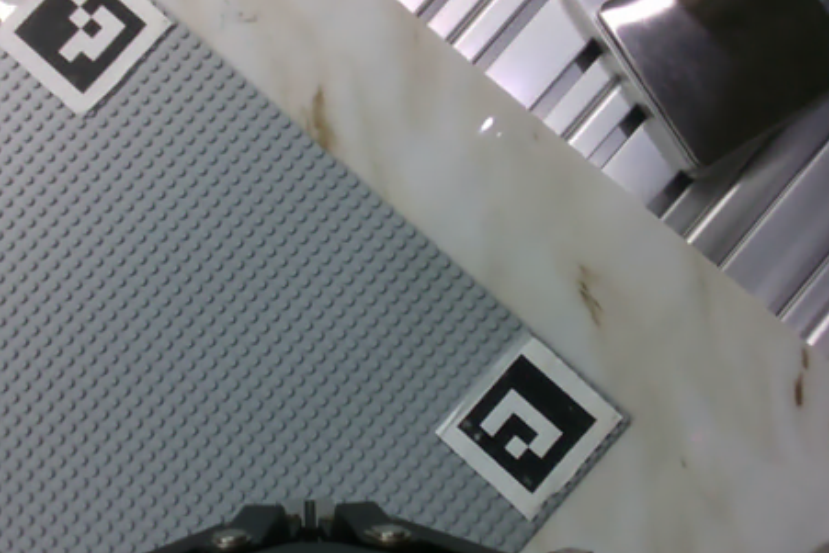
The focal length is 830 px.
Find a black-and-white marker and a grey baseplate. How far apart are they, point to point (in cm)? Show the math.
Black-and-white marker: pixel (533, 421), depth ≈ 42.6 cm
Grey baseplate: pixel (109, 329), depth ≈ 43.1 cm
Difference across the image ≈ 22.4 cm
Depth difference = 43.1 - 42.6 = 0.5 cm
Straight-line distance = √(difference across the image² + depth difference²) = √(22.4² + 0.5²) = 22.4 cm
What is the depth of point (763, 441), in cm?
42.6
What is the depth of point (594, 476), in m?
0.426
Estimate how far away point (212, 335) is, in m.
0.431
